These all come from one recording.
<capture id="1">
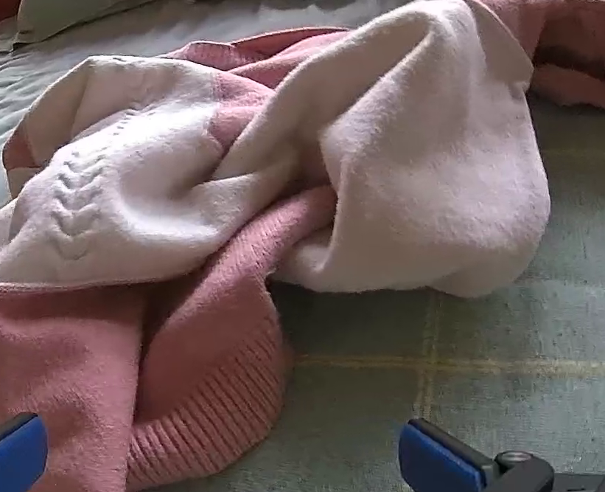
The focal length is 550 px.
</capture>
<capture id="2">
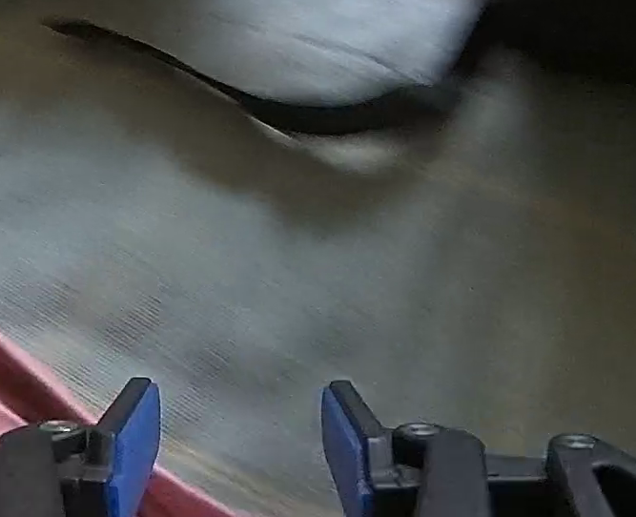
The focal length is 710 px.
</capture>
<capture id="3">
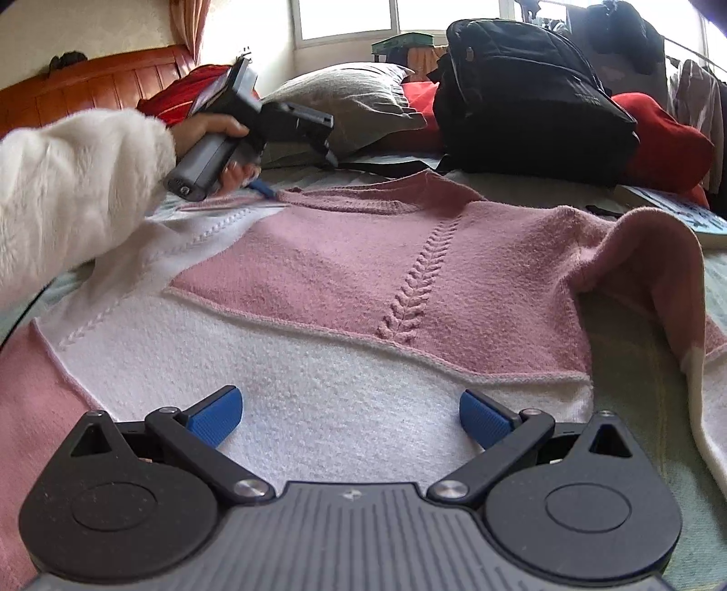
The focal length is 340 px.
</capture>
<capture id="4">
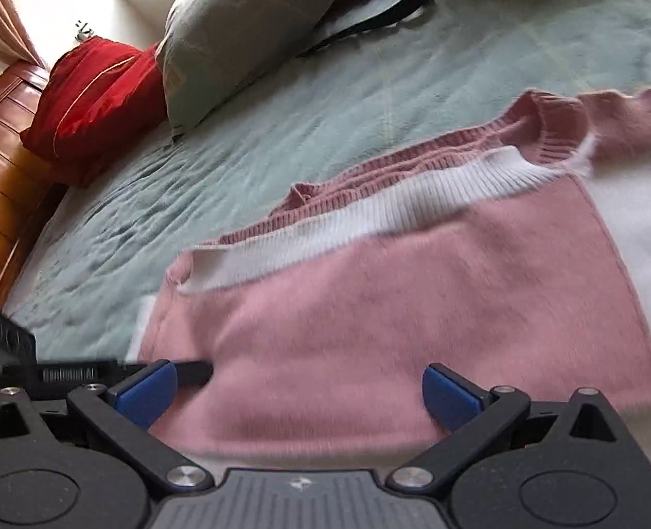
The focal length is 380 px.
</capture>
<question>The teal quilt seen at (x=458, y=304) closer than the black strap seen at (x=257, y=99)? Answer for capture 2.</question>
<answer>Yes</answer>
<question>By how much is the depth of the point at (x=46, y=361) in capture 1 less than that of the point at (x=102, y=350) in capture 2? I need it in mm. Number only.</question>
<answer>32</answer>
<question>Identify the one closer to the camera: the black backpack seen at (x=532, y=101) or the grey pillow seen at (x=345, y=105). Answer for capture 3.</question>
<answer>black backpack</answer>
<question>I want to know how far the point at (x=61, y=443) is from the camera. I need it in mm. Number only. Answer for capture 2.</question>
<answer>98</answer>
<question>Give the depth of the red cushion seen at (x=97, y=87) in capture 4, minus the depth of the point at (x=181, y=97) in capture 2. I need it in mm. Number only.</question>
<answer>541</answer>
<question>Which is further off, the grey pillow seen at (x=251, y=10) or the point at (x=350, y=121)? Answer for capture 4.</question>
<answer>grey pillow seen at (x=251, y=10)</answer>
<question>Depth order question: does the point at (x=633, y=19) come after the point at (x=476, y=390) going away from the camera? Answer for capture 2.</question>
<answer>Yes</answer>
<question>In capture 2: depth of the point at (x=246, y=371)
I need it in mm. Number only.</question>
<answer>230</answer>
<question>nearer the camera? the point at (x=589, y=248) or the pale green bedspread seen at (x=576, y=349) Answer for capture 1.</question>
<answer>pale green bedspread seen at (x=576, y=349)</answer>
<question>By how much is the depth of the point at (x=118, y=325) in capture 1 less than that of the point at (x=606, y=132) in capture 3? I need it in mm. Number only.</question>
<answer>118</answer>
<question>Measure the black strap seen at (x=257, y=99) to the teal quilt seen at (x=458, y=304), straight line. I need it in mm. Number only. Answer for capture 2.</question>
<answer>127</answer>
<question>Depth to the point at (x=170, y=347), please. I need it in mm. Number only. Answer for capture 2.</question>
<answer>236</answer>
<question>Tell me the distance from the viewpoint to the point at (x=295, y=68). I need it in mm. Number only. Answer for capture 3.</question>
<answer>2115</answer>
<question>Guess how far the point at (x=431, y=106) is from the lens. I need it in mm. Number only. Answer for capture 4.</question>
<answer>282</answer>
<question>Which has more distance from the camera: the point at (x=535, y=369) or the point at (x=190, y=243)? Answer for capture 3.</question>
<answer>point at (x=190, y=243)</answer>
